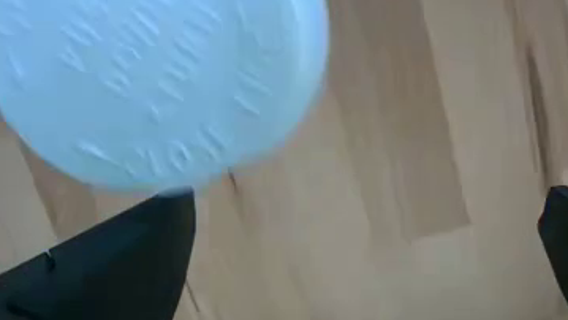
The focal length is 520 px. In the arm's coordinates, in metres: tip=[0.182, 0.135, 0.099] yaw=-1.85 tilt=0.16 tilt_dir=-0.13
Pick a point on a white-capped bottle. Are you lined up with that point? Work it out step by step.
White-capped bottle: pixel (154, 24)
Spot straight below the gripper: (366, 119)
Offset right in the image ≈ -0.037 m
Offset up in the image ≈ 0.039 m
Image right, in the arm's axes = (cos(yaw), sin(yaw)) = (cos(-1.85), sin(-1.85)) = (-0.276, -0.961)
Image up, in the arm's axes = (-sin(yaw), cos(yaw)) = (0.961, -0.276)
Move = offset right × image right + offset up × image up = -0.037 × (-0.276, -0.961) + 0.039 × (0.961, -0.276) = (0.048, 0.025) m
Target = tip + move = (0.182, 0.135) + (0.048, 0.025) = (0.230, 0.160) m
Distance to move = √(0.048² + 0.025²) = 0.054 m
Lined up (within 0.02 m)? 0.054 ≥ 0.02, so no
